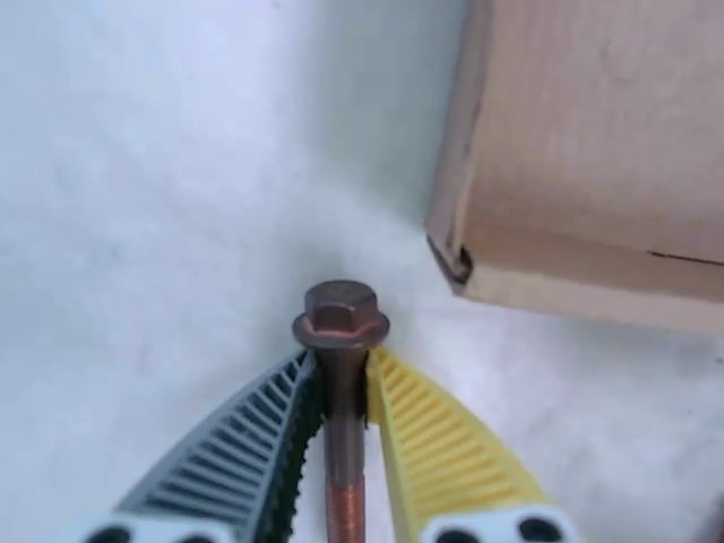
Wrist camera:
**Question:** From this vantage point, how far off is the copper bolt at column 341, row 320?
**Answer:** Estimated at 10.7 cm.

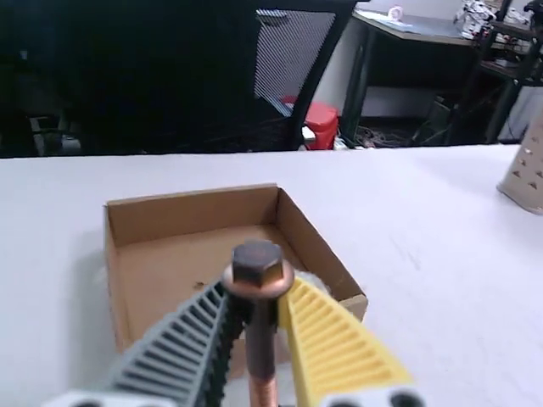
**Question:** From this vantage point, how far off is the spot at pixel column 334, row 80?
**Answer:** Estimated at 221.4 cm.

